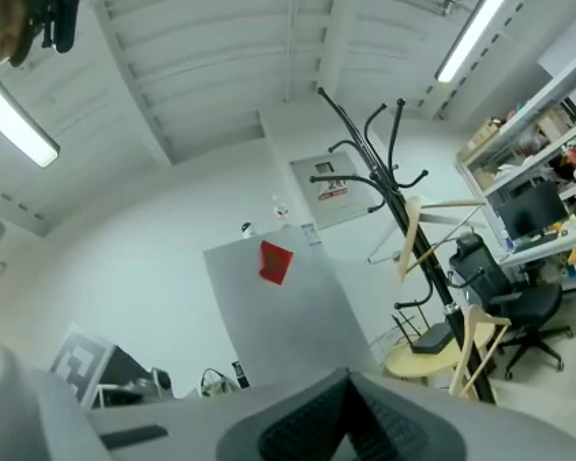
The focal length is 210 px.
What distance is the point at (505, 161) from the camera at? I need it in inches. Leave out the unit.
67.8
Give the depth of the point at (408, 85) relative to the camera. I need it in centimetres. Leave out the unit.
196.2
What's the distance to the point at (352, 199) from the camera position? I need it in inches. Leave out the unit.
56.7
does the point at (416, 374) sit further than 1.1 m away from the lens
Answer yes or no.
No
